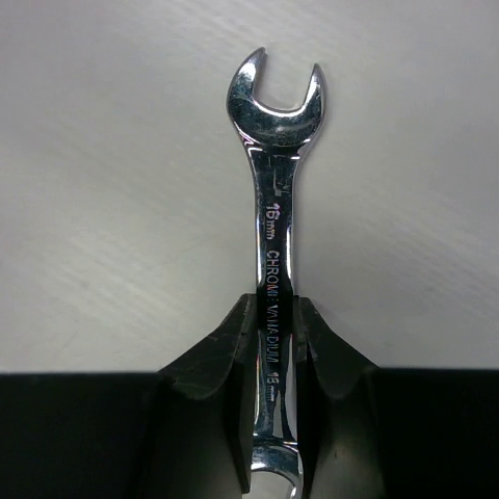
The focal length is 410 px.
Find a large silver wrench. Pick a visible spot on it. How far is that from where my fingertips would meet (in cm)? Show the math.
Where the fingertips would meet: pixel (275, 305), depth ≈ 14.9 cm
Large silver wrench: pixel (277, 137), depth ≈ 13.4 cm
Ahead = object depth − fingertip depth = 13.4 − 14.9 = -1.5 cm
Right of the fingertips ≈ 0.1 cm
Down from the fingertips ≈ -5.7 cm
Distance = √(ahead² + right² + down²) = √((-1.5)² + 0.1² + (-5.7)²) = 5.9 cm
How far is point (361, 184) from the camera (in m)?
0.14
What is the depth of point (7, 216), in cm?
15.0
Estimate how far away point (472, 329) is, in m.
0.15
